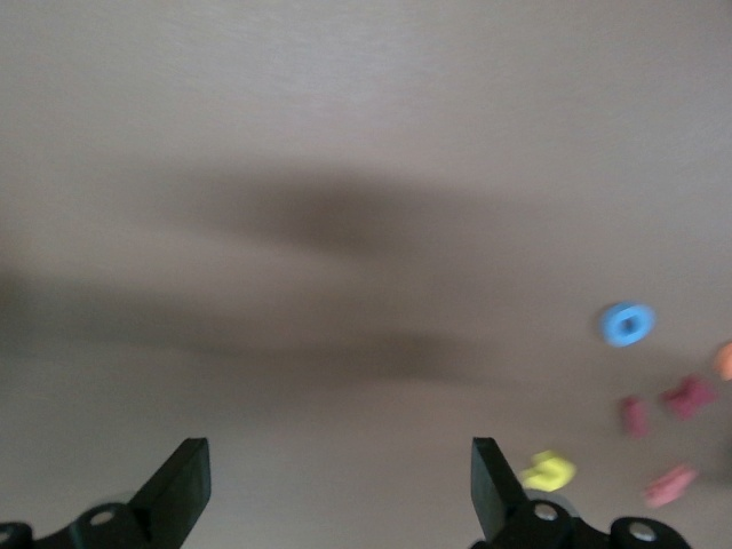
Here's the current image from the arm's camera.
Distance from the spot at (670, 427) to the spot at (482, 488)? In centimetres, please.
23.0 cm
In this picture, how far from the camera is the spot at (482, 488)? In centimetres, please.
13.3 cm
Which one is farther, camera-wise: the spot at (430, 329) or the spot at (208, 475)?
the spot at (430, 329)
